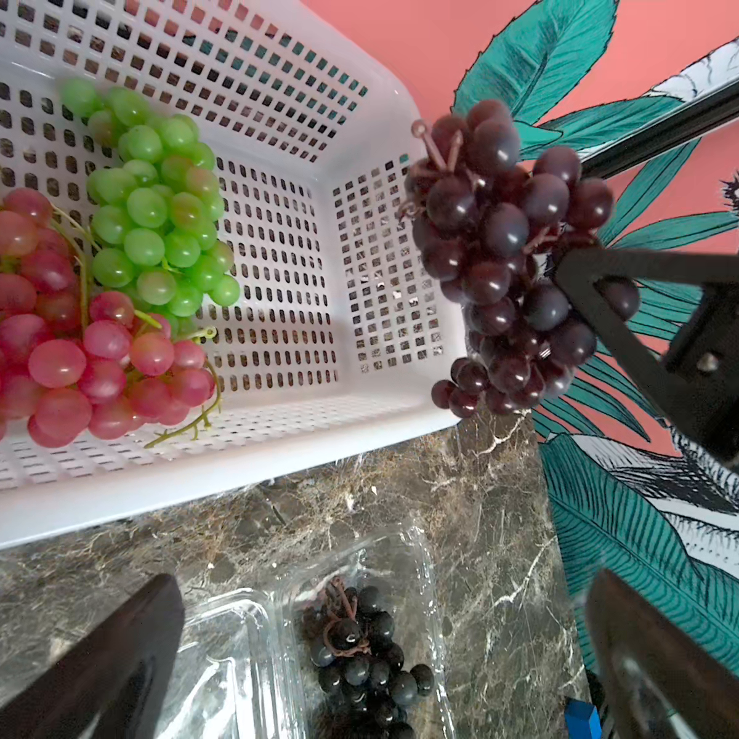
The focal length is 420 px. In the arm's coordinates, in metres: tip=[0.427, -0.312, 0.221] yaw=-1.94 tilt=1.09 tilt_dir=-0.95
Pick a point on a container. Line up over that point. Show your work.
Container: at (244, 688)
Where the gripper would land: (109, 557)
Offset right in the picture ≈ 0.091 m
Offset up in the picture ≈ -0.074 m
Picture right, in the arm's axes = (cos(yaw), sin(yaw)) = (cos(-1.94), sin(-1.94)) = (-0.361, -0.933)
Picture up, in the arm's axes = (-sin(yaw), cos(yaw)) = (0.933, -0.361)
Move = offset right · picture right + offset up · picture up = 0.091 · (-0.361, -0.933) + (-0.074) · (0.933, -0.361) = (-0.102, -0.058) m
New position = tip + move = (0.427, -0.312) + (-0.102, -0.058) = (0.325, -0.370) m
Distance to move = √((-0.102)² + (-0.058)²) = 0.117 m
Lined up to begin with (within 0.02 m)? 0.117 ≥ 0.02, so no
